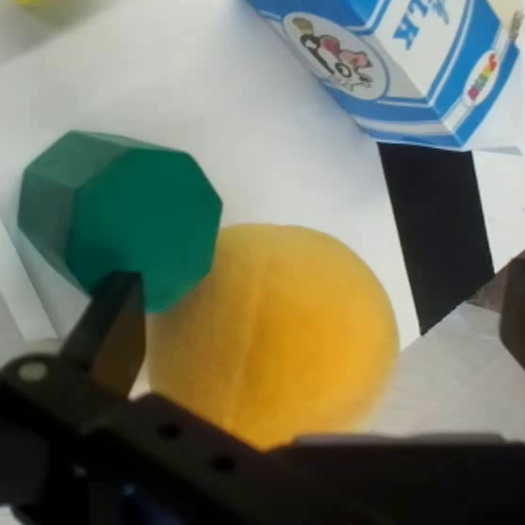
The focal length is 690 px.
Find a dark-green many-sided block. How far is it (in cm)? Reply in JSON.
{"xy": [118, 197], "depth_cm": 15.1}
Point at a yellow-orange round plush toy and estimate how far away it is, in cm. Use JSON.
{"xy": [273, 345], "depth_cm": 16.9}
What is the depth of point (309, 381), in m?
0.17
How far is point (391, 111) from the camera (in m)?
0.21
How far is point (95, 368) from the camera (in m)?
0.12
